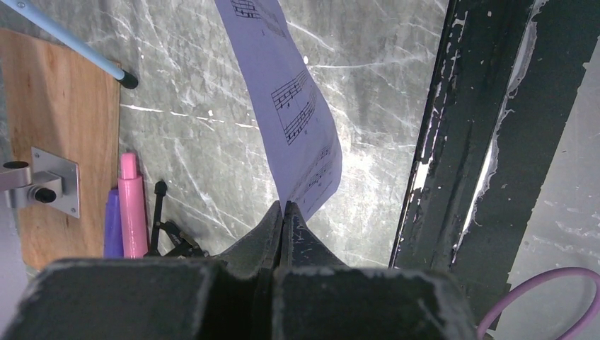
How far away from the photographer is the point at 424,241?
13.92 inches

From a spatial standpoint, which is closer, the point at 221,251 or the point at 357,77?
the point at 357,77

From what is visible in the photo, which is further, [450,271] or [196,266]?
[450,271]

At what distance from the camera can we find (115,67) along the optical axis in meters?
0.38

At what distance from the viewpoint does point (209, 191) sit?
16.99 inches

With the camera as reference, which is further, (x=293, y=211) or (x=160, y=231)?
(x=160, y=231)

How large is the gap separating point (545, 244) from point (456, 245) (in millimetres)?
85

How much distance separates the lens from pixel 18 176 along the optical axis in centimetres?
43.5

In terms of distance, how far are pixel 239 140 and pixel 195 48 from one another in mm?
125

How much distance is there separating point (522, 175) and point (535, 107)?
2.62 inches

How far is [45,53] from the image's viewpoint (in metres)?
0.44

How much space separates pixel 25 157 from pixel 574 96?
0.76 m

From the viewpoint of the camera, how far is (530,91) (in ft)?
0.92

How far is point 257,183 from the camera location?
0.40 meters

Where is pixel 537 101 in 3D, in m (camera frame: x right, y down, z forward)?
(0.221, -0.065, 0.280)

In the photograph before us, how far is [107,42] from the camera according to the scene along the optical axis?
1.361ft

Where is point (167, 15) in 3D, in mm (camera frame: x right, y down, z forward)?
(-164, -195, 376)
